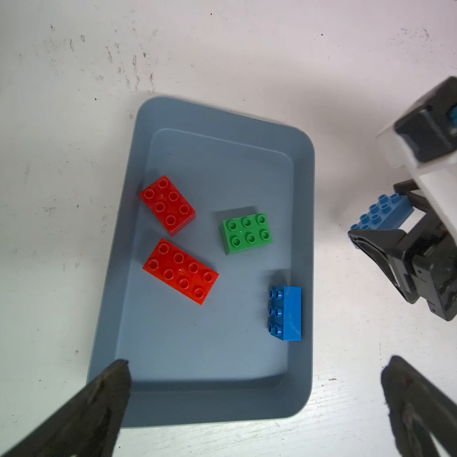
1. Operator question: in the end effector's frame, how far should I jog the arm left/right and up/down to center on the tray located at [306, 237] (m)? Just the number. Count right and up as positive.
0.052, -0.051
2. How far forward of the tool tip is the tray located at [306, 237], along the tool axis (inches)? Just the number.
7.2
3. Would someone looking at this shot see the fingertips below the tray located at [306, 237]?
yes
